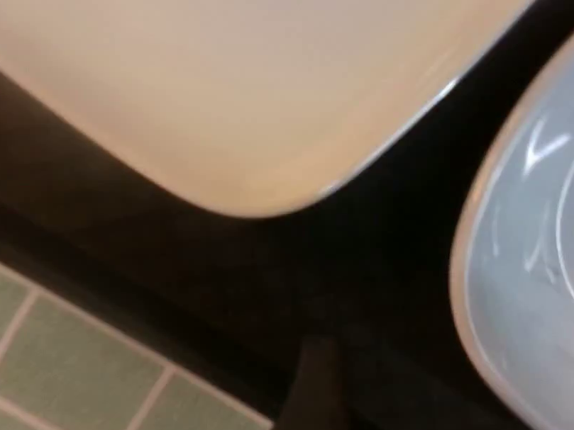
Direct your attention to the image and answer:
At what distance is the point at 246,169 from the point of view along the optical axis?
188 mm

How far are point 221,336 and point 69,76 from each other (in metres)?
0.089

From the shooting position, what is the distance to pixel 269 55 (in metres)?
0.184

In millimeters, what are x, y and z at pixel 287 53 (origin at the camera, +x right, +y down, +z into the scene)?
(0, -46, 184)

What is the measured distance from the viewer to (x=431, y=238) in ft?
0.631

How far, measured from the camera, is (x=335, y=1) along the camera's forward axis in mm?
182

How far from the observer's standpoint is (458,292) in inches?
7.47

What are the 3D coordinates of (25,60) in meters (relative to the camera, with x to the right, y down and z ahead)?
(-0.076, -0.045, 0.185)

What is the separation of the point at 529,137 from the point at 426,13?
0.046 metres

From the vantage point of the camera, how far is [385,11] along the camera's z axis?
0.600ft

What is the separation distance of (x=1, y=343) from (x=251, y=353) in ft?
0.261

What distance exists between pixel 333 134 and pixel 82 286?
89 millimetres

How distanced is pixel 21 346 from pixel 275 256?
3.37 inches

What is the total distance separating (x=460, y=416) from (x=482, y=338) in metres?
0.027

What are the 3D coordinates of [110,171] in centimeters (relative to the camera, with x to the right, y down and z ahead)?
(-5.3, -1.3, 19.1)

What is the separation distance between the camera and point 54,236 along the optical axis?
19.3 cm

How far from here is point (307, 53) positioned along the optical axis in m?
0.184

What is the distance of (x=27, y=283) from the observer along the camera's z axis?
197mm
